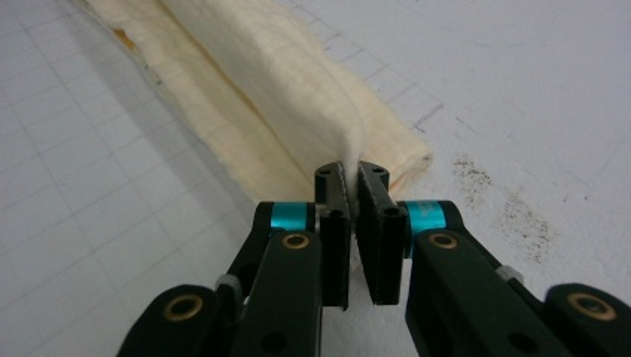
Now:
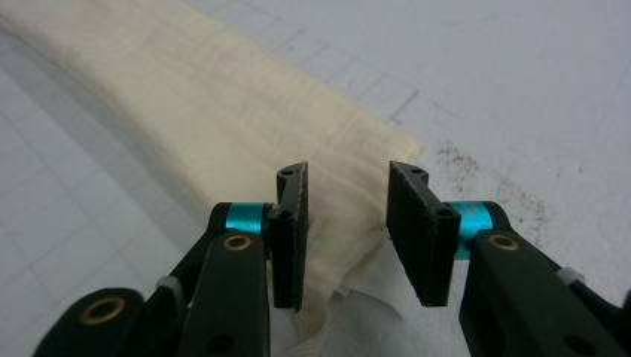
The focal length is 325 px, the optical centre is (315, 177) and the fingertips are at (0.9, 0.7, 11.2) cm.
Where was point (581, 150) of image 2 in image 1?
[589, 180]
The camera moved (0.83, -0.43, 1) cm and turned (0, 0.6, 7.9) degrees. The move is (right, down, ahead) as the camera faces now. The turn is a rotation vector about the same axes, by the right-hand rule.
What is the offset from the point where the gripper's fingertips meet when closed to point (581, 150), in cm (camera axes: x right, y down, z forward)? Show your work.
Match in image 1: (589, 180)
Lens distortion: small
Corrected for the turn = (589, 180) rotated by (0, -0.6, -7.9) degrees = (581, 143)
Shift in y = 143 - 150 = -7 px, too small to triangulate
Estimated depth ~ 14.0 cm
Right of the camera = (x - centre x) * depth / focal length = (581 - 315) * 14.0 / 325 = 11.5 cm
Down from the camera = (y - centre y) * depth / focal length = (150 - 177) * 14.0 / 325 = -1.2 cm
Offset = (right, down, depth) - fingertips = (11.5, -1.2, 14.0) - (0.9, 0.7, 11.2) = (10.6, -1.9, 2.8) cm
Is that point where the fingertips would close? no
